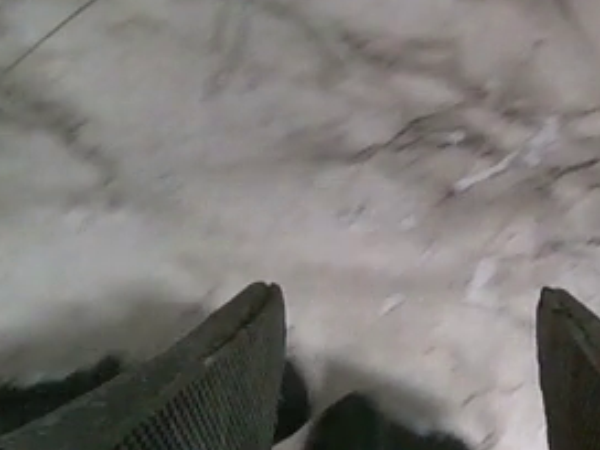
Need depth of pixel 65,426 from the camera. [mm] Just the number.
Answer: 90
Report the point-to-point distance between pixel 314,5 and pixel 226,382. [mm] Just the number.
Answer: 202
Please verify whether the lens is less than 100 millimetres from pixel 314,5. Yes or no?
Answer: no
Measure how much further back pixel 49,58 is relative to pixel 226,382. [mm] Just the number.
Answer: 162
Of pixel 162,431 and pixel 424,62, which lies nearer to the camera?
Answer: pixel 162,431
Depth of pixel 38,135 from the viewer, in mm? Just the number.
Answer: 263
